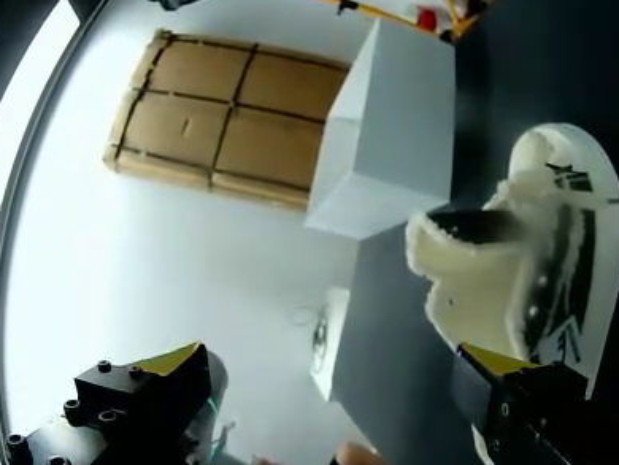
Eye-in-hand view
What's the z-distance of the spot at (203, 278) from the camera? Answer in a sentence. I'd estimate 4.9 feet.
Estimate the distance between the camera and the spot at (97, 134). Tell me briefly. Looks like 4.9 feet.
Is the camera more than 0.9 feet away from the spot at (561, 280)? No.
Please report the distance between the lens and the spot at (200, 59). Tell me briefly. 5.0 feet from the camera.
